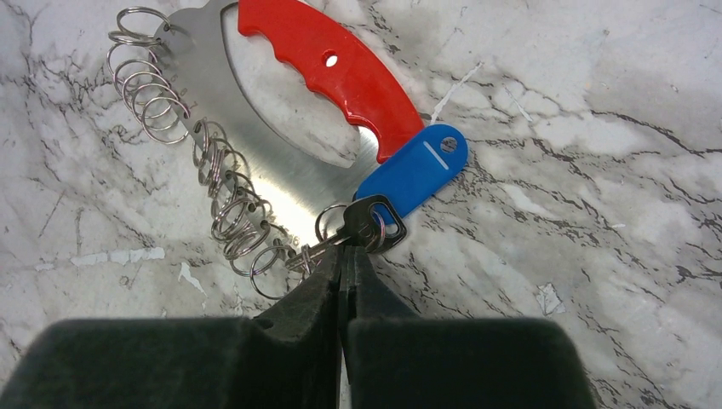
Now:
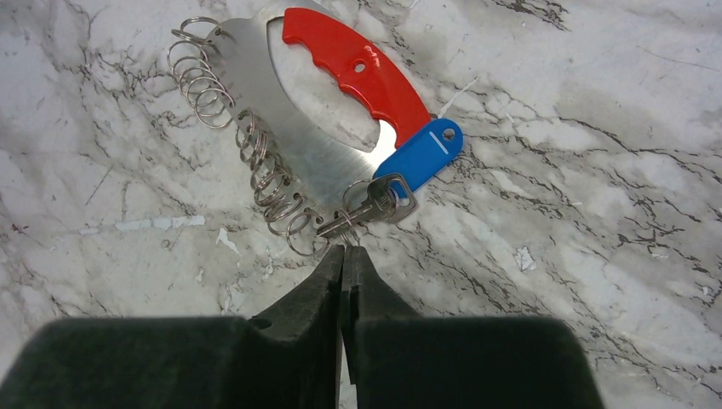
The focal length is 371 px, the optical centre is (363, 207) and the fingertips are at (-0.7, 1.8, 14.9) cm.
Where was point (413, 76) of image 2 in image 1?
[398, 66]
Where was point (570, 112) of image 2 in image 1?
[607, 103]
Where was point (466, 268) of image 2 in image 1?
[473, 311]
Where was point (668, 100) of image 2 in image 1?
out of view
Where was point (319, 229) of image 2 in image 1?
[290, 263]
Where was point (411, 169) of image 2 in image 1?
[401, 189]
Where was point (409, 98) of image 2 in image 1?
[394, 96]
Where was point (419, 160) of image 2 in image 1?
[411, 177]
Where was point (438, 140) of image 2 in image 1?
[434, 152]
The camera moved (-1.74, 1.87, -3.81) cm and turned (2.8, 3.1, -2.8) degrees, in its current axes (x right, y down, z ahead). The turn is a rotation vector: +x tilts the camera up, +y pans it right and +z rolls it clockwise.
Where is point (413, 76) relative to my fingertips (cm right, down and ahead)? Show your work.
In image 1: (398, 66)
Lens distortion: small
Without the rotation = (398, 66) rotated by (-2.8, -3.1, 2.8) degrees = (384, 88)
Parallax in x = 384 - 413 = -29 px
Pixels from centre = 384 - 363 = 21 px
Depth = (focal length * move right - pixels from centre * move ahead) / parallax = (371 * (-1.74) - 21 * (-3.81)) / (-29) = (-645.54 - (-80.01)) / (-29) = -565.53 / (-29) = 19.5 cm
Right of the camera = (x - centre x) * depth / focal length = (413 - 363) * 19.5 / 371 = 2.6 cm
Down from the camera = (y - centre y) * depth / focal length = (76 - 207) * 19.5 / 371 = -6.9 cm
Offset = (right, down, depth) - fingertips = (2.6, -6.9, 19.5) - (-0.7, 1.8, 14.9) = (3.3, -8.7, 4.6) cm
Between the fingers? no
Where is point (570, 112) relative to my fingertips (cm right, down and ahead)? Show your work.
In image 1: (607, 103)
Lens distortion: small
Without the rotation = (607, 103) rotated by (-2.8, -3.1, 2.8) degrees = (581, 136)
Parallax in y = 136 - 112 = 24 px
Pixels from centre = 136 - 207 = -71 px
Depth = (focal length * move down - pixels from centre * move ahead) / parallax = (371 * 1.87 - (-71) * (-3.81)) / 24 = (693.77 - 270.51) / 24 = 423.26 / 24 = 17.6 cm
Right of the camera ~ 10.0 cm
Down from the camera ~ -4.5 cm
Offset = (right, down, depth) - fingertips = (10.0, -4.5, 17.6) - (-0.7, 1.8, 14.9) = (10.7, -6.3, 2.7) cm
Between the fingers? no
